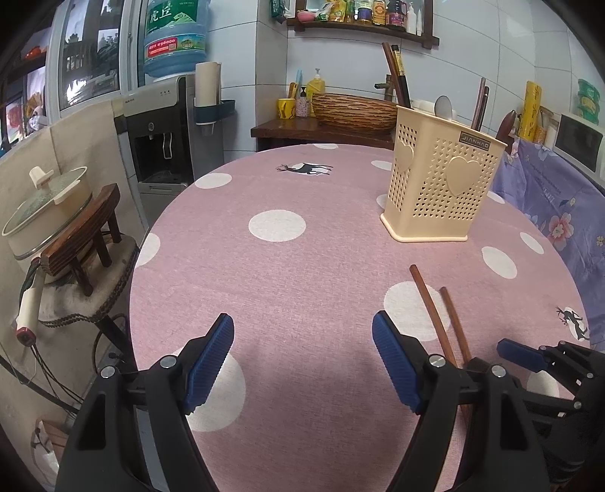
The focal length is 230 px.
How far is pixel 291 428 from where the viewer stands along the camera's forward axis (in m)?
0.115

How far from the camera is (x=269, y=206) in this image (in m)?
0.315

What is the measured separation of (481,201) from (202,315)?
0.344 metres

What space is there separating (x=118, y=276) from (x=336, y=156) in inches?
21.31

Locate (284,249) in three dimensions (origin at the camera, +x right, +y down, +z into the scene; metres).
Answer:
(-0.020, -0.005, 0.246)

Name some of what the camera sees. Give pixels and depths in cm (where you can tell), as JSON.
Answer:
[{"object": "water dispenser", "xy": [163, 125]}, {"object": "wicker basket", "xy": [356, 110], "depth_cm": 69.3}, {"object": "holder", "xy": [442, 182], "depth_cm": 21.1}, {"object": "lidded pot", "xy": [45, 212]}, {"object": "spoon", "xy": [443, 106], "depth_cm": 19.7}, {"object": "chopsticks", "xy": [435, 314], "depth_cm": 17.8}]

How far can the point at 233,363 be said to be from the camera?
0.486ft

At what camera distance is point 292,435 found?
0.368ft

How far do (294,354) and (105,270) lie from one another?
0.434 meters

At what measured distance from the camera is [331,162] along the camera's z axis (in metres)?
0.465

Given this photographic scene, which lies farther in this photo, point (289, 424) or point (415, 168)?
point (415, 168)

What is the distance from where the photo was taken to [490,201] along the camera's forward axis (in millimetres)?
403

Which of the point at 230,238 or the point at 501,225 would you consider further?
the point at 501,225

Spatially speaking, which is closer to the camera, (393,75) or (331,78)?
(393,75)

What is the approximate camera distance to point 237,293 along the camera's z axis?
198mm

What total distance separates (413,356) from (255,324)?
0.419 feet

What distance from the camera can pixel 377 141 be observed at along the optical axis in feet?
2.334

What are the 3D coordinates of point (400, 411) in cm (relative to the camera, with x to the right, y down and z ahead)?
(6.6, 10.7, 12.2)
